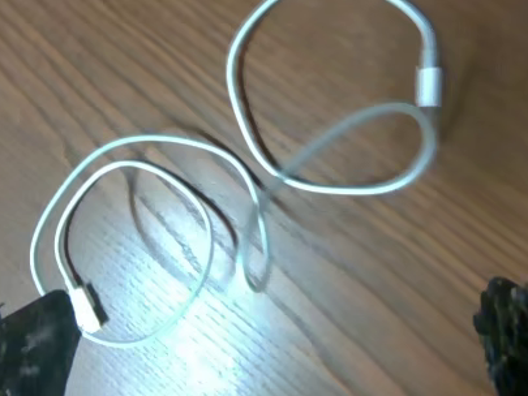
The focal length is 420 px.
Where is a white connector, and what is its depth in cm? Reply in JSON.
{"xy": [89, 322], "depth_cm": 25.2}
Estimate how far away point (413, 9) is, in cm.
18.8
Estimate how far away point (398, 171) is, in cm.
19.7
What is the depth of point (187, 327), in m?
0.236
